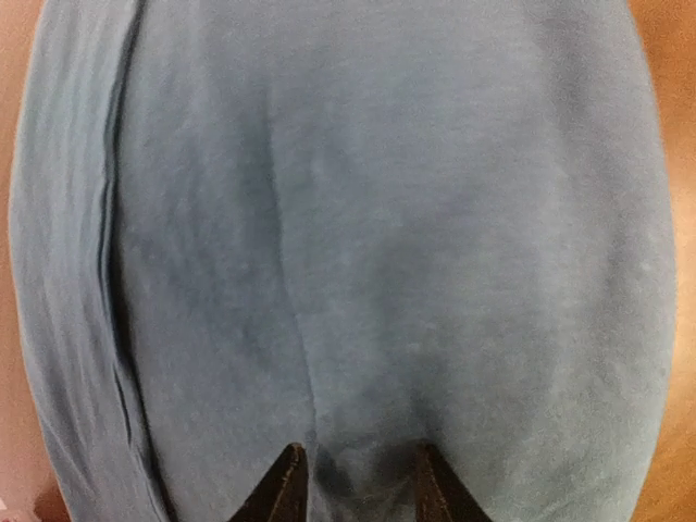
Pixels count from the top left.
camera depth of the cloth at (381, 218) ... 8.8 cm
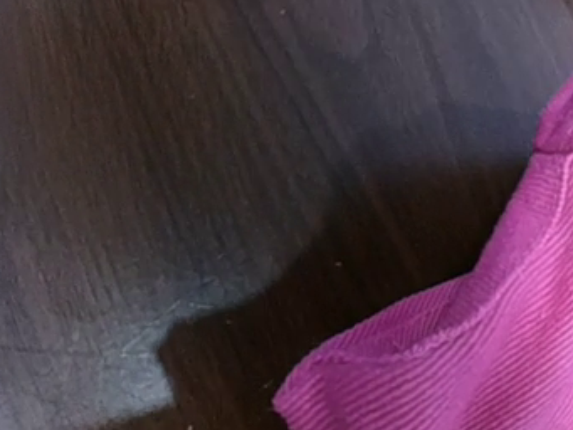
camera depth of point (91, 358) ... 14.3 cm
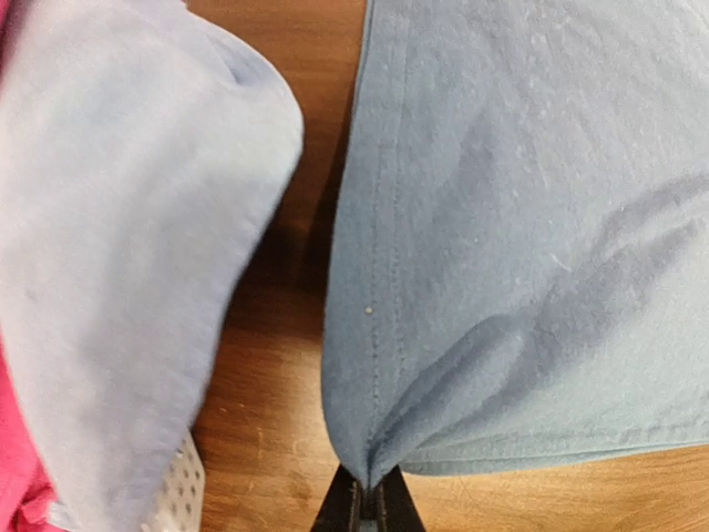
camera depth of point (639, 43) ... 14.6 cm
